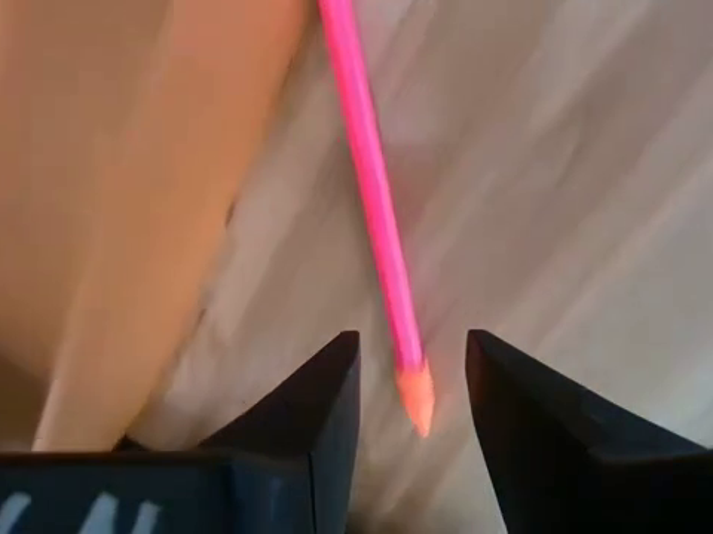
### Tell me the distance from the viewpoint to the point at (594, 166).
12.2 cm

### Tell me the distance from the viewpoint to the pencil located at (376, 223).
13.5 cm

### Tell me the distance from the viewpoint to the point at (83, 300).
16.7 cm

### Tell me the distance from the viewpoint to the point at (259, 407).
7.0 cm

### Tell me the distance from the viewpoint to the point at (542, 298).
13.7 cm

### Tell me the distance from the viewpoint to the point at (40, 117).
14.9 cm

